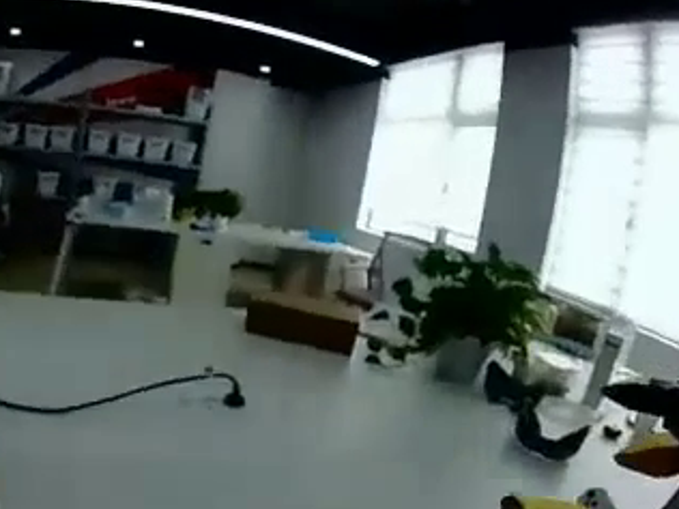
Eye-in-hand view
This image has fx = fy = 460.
How far off is the surface at (319, 224) from the surface at (357, 486) (inches)? Number only. 205.7
Camera-to-white table at (132, 419) range (inches)? Number only. 24.3
So is the brown box at (308, 321) further from the camera than 23 inches, would you say? Yes
What is the depth separation between the surface at (357, 486) and the surface at (102, 181), the farther of the two (inches)? Number only. 180.8
Give me the direct distance from the white table at (132, 419) to the brown box at (308, 321). In inches, please. Number only. 23.7
How far is the potted plant at (475, 312) from where the picture was taken (inches)? Number only. 44.2
